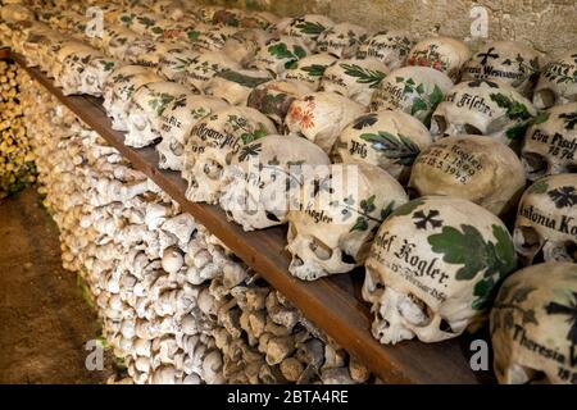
camera range to the human skull located at (435, 269) ... 34.8 in
the point at (245, 123) or the point at (545, 333) in front ... the point at (545, 333)
distance from camera to the point at (355, 86) ... 51.3 in
line length the point at (355, 86) to the human skull located at (435, 269) ... 19.9 in
camera depth of the point at (417, 245) ... 35.2 in
